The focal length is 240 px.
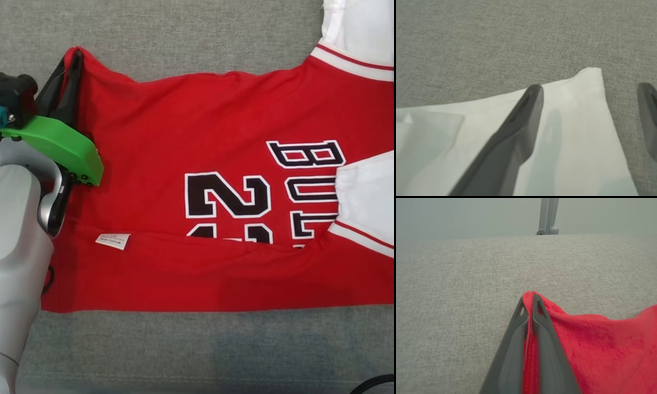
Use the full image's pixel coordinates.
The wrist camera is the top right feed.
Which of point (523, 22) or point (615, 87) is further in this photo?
point (523, 22)

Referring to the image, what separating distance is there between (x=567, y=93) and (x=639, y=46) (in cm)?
6.6

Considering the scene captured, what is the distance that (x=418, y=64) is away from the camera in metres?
0.18

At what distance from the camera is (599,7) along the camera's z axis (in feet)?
0.61

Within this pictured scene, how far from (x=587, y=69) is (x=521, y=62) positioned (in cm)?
4.7

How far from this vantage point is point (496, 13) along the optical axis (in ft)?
0.65

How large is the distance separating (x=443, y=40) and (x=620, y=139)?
14.6cm

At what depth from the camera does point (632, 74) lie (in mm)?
147

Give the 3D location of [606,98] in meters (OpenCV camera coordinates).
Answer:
(0.050, 0.001, 0.143)

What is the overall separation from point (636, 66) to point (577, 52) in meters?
0.04

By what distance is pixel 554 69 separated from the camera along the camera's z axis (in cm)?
16.1

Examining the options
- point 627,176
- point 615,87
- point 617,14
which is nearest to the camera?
point 627,176

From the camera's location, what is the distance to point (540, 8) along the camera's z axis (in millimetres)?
194

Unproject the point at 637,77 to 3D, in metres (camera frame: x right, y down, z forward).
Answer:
(0.073, -0.013, 0.145)

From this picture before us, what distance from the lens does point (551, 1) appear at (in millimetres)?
196

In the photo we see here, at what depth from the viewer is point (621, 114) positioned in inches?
5.36

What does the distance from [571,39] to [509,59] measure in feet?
0.15

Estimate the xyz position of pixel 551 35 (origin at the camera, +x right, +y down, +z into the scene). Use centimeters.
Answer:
(1.8, -4.7, 17.7)

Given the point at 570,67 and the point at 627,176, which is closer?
the point at 627,176

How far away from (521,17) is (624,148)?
0.13 metres

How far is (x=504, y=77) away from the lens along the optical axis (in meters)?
0.17

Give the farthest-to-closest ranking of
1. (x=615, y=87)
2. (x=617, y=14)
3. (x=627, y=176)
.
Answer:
(x=617, y=14) > (x=615, y=87) > (x=627, y=176)
